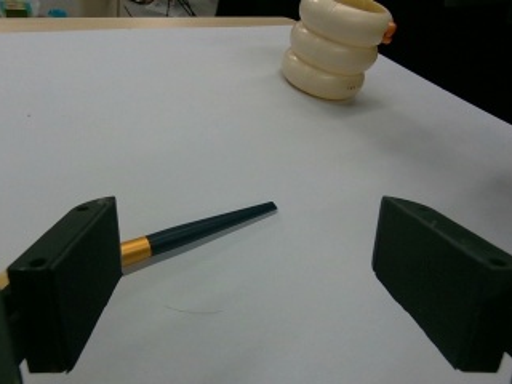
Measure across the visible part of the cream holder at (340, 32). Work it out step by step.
True span ~ 9.8 cm
Edge pixels: (291, 31), (375, 58)
Span in the image = sqrt((375 - 291)**2 + (58 - 31)**2) = 88 px
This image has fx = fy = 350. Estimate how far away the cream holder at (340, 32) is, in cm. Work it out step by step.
Depth = focal length * true span / span in the image = 350 * 9.8 / 88 = 39.0 cm
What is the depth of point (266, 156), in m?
0.31
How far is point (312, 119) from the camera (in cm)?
37.6
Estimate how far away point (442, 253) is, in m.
0.08
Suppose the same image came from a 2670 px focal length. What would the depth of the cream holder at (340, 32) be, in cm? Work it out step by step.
Depth = focal length * true span / span in the image = 2670 * 9.8 / 88 = 297.3 cm
